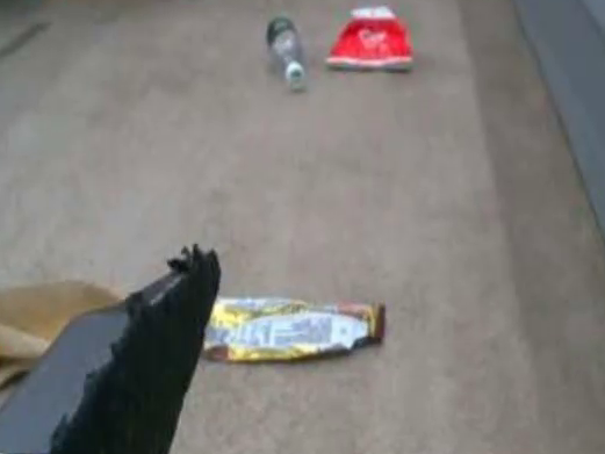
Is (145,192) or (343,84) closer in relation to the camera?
(145,192)

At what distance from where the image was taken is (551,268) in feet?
1.986

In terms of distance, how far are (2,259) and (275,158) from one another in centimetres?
35.1

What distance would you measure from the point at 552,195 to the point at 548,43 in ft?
1.000

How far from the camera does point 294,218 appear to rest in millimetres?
738

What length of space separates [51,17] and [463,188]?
43.21 inches

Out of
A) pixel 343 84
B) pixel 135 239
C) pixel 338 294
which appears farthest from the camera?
pixel 343 84

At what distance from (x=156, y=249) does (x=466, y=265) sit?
1.225ft

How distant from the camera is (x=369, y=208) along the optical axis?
2.416 feet

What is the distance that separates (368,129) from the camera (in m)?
0.898

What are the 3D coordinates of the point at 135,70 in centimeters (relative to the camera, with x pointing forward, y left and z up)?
(116.8, 30.8, 22.3)

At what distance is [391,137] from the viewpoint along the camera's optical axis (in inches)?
34.31

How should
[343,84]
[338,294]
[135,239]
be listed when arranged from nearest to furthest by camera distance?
1. [338,294]
2. [135,239]
3. [343,84]

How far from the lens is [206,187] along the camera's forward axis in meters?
0.818

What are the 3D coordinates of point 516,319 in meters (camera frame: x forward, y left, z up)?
(0.557, -0.223, -0.072)

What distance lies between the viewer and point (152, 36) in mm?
1296

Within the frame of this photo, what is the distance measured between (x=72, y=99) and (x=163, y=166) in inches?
12.12

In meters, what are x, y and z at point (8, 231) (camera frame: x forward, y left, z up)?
(0.791, 0.363, -0.007)

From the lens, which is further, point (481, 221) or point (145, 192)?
point (145, 192)

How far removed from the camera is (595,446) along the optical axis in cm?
43.7

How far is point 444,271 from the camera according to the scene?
2.055ft

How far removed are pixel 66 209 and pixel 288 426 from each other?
45.3 cm
